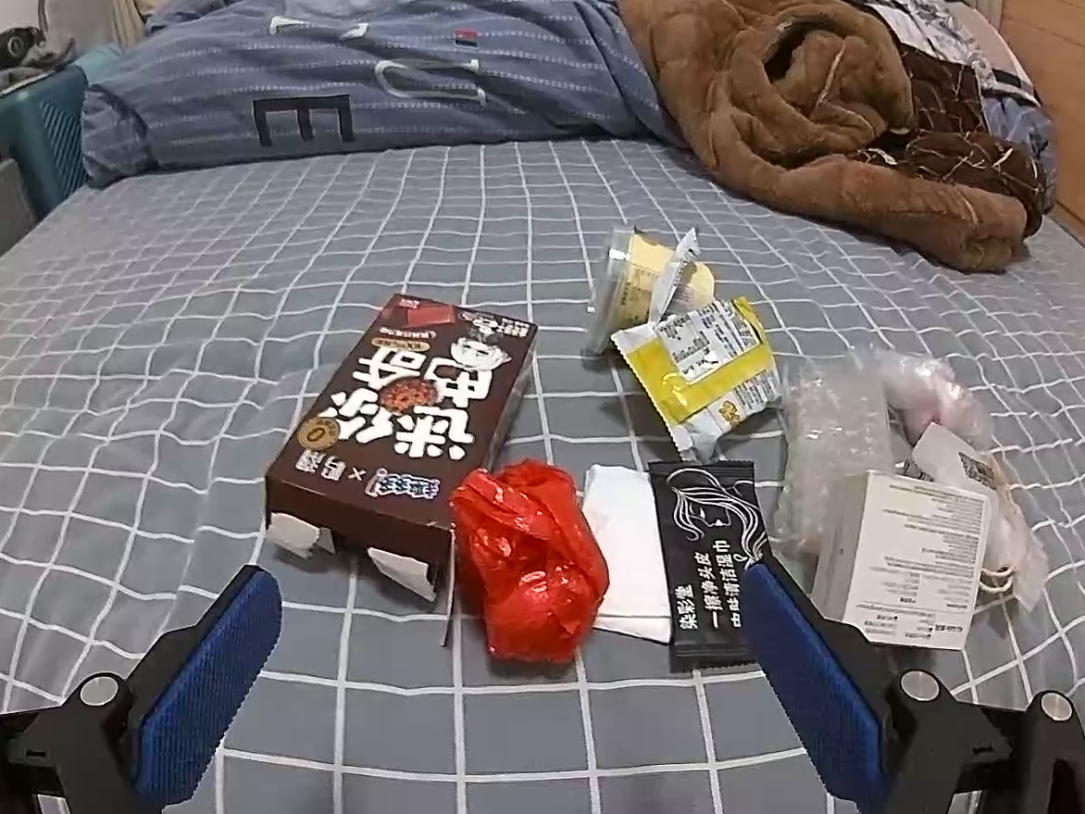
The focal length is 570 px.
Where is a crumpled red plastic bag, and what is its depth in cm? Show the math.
Position in the image: (531, 560)
Edge pixels: (462, 591), (594, 538)
Size in pixels = √((594 − 462)² + (591 − 538)²) = 142 px
True size ≈ 5.4 cm
Depth = focal length × true size / size in pixels = 570 × 5.4 / 142 = 21.7 cm
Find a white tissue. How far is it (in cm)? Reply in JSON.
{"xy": [629, 542], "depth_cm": 26.0}
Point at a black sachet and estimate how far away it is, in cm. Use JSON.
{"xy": [707, 560], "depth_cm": 24.7}
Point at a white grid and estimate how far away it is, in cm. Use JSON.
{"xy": [50, 458], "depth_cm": 29.6}
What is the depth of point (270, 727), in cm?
19.0
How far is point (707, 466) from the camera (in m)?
0.29
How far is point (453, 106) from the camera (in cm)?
73.3
